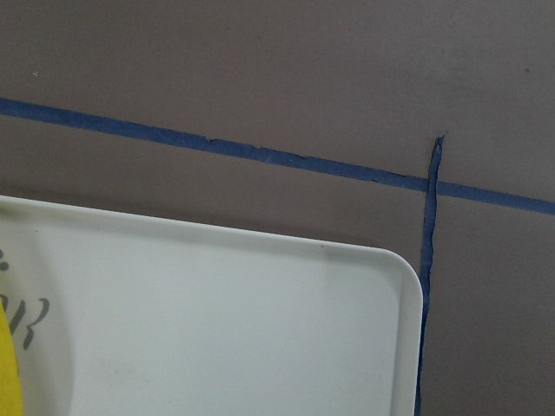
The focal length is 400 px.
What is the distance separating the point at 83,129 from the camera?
250mm

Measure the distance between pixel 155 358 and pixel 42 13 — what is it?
0.736 ft

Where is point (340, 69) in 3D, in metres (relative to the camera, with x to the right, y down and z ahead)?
(0.046, -0.100, 0.292)

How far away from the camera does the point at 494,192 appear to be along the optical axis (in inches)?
12.21

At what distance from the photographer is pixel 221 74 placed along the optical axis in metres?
0.272

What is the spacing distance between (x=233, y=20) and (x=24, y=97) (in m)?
0.141

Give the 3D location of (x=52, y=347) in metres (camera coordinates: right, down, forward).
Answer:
(-0.130, 0.081, 0.232)

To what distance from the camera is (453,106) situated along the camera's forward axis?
12.20 inches

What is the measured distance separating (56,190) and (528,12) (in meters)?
0.386

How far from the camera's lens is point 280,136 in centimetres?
27.7

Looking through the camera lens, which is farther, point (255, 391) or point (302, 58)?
point (302, 58)

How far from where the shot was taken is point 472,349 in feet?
0.962

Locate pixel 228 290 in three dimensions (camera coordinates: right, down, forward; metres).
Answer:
(-0.031, 0.053, 0.257)

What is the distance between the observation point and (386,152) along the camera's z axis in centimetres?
29.3

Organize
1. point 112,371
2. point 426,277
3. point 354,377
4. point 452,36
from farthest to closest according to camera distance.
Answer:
1. point 452,36
2. point 426,277
3. point 354,377
4. point 112,371

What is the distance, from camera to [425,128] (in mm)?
302

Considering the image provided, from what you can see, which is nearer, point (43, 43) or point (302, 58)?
point (43, 43)

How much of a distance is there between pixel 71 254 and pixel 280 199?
0.132m

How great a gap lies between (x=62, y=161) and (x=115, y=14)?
10.1cm

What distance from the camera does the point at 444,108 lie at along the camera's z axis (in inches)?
12.11

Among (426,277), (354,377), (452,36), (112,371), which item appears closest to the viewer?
(112,371)

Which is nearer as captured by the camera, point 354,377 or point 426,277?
point 354,377

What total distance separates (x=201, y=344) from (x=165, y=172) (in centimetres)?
11.0
